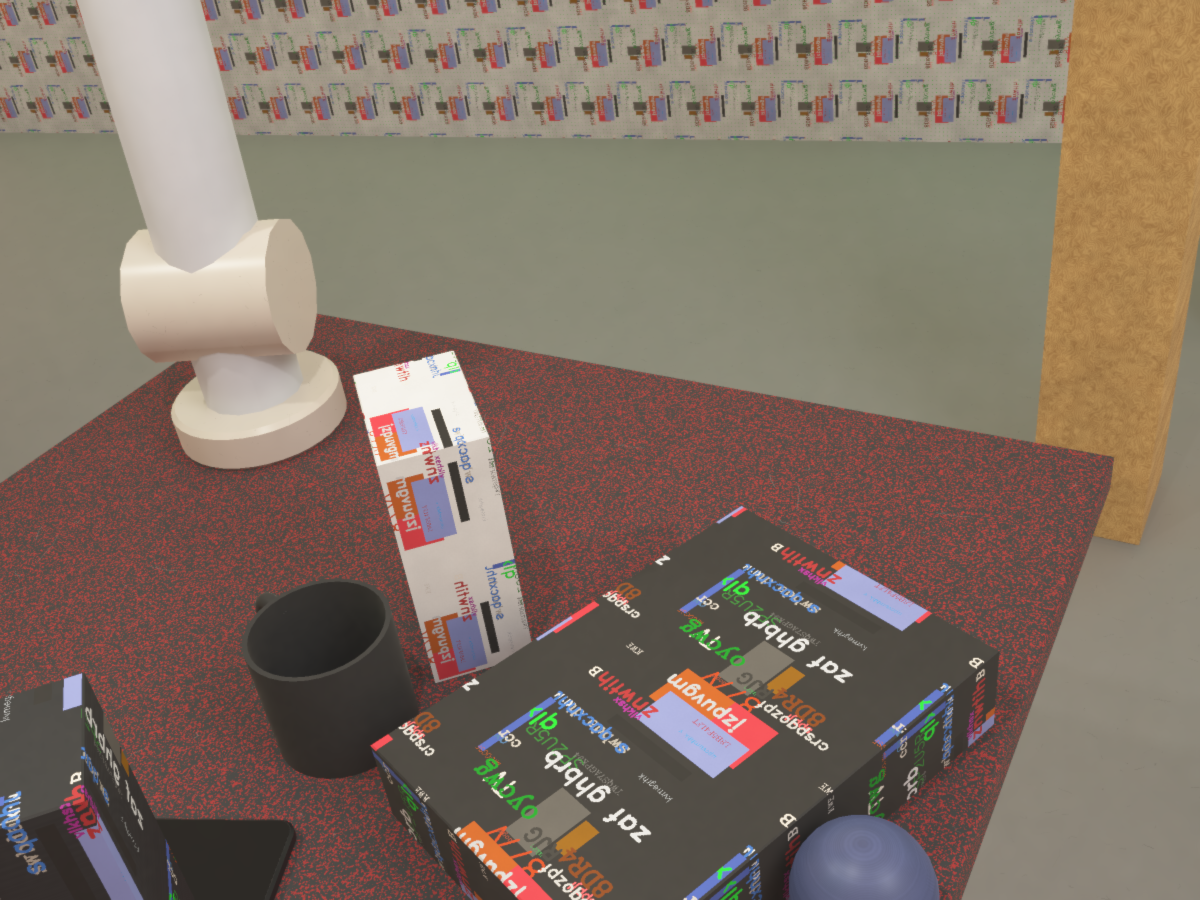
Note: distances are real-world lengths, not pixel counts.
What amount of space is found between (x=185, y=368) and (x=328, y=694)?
0.555 metres

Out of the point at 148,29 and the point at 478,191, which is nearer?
the point at 148,29

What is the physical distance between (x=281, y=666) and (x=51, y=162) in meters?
3.655

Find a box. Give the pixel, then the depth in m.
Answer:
[445, 512], 0.698 m

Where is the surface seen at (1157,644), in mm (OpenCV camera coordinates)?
(748, 261, 1686)

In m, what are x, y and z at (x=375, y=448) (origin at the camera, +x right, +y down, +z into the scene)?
(-0.122, -0.001, 0.683)

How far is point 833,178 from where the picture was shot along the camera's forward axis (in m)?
3.080

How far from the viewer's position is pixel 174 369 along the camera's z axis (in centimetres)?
113.6

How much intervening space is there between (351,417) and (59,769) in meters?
0.597

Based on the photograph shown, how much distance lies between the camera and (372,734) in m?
0.700

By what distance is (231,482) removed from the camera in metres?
0.972

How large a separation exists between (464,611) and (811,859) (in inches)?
10.44

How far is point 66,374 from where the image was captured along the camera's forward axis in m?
2.717

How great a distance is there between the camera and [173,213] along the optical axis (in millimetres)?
896

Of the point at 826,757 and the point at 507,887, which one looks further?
the point at 826,757

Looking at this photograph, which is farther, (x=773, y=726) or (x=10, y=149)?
(x=10, y=149)

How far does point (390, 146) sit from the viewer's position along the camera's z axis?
365.1 centimetres

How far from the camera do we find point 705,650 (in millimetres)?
677
